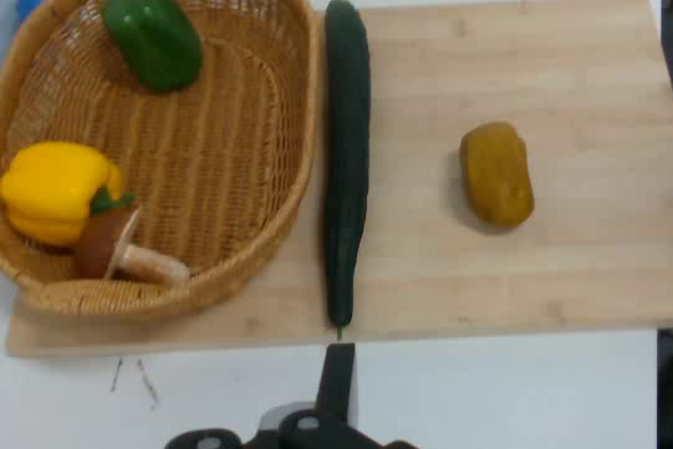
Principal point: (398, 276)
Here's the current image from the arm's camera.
Question: If the camera's axes are x right, y down, z forward, what are the coordinates of the yellow-brown potato relative to the camera, in centimeters?
Answer: 7.6, -10.3, 60.9

